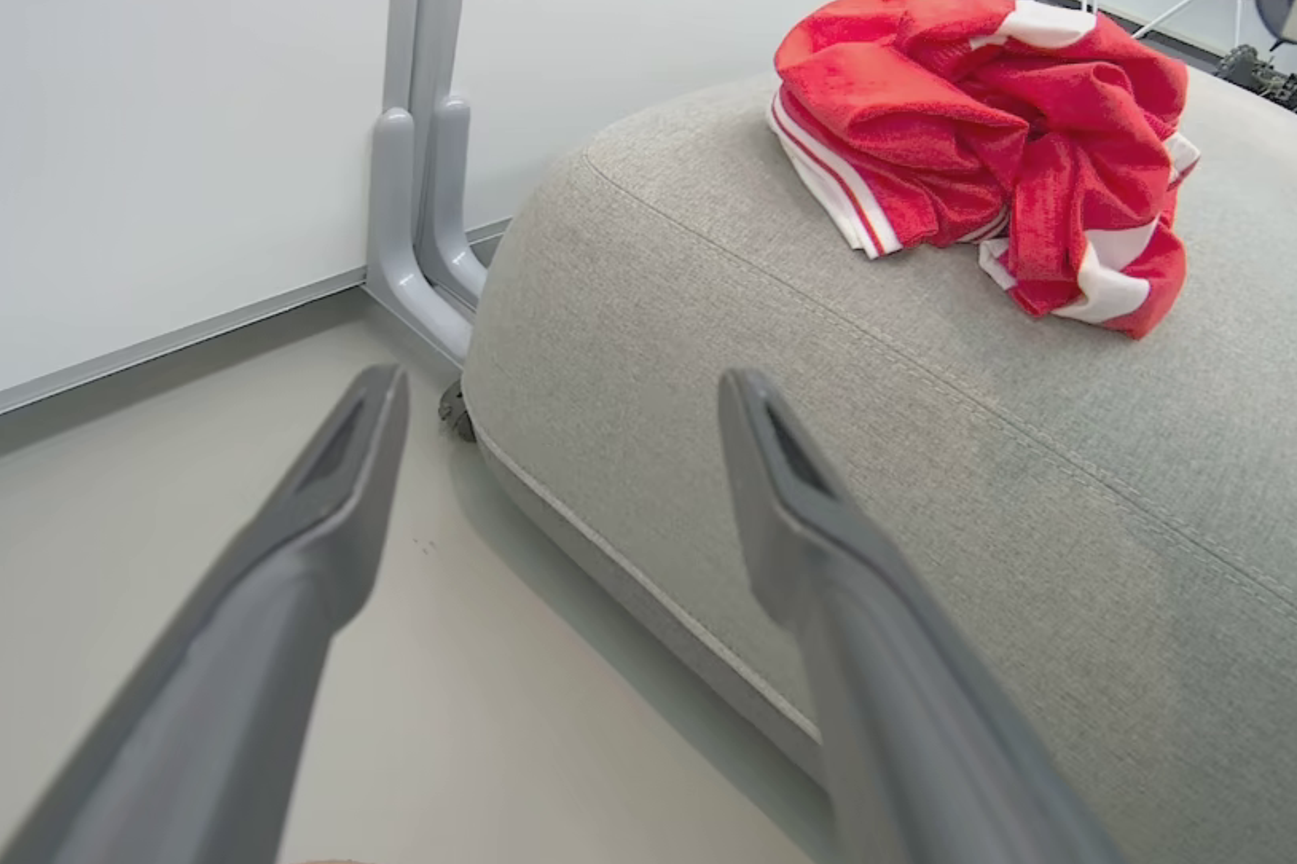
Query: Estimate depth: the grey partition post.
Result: 28.1 in
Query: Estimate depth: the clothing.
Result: 14.2 in
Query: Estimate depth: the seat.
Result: 13.3 in
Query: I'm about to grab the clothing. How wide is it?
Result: 4.6 in
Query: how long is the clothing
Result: 7.8 in
